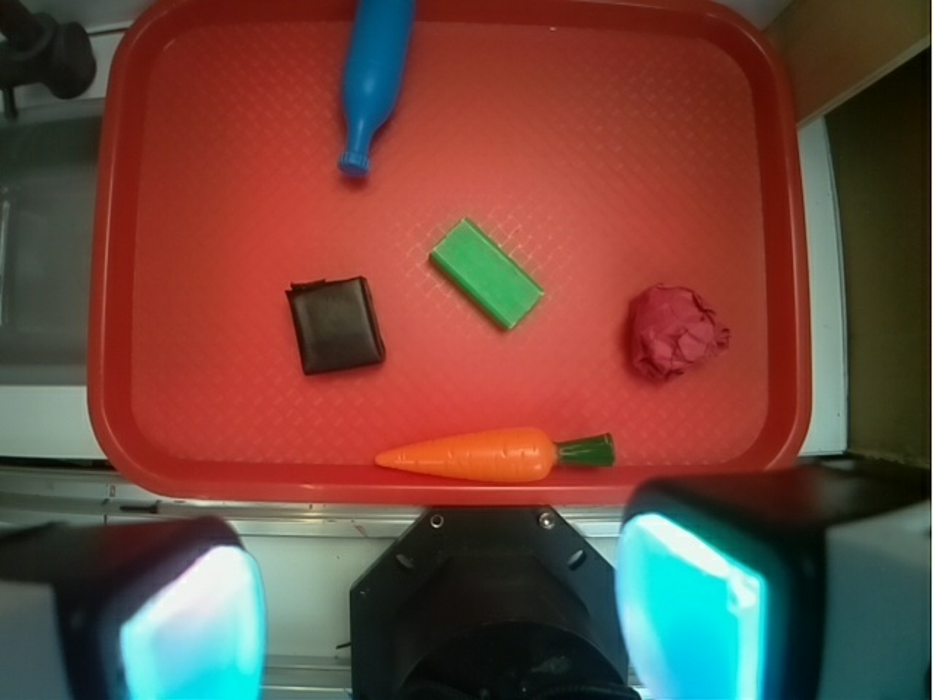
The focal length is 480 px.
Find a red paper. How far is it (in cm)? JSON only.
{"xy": [677, 331], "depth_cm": 23.3}
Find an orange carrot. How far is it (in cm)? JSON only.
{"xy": [489, 455], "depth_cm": 24.8}
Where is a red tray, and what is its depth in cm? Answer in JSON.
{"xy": [204, 174], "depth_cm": 26.6}
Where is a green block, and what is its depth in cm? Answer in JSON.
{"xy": [486, 274], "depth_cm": 25.7}
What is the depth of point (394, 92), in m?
0.255
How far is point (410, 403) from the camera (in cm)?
26.3
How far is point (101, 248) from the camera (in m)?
0.249
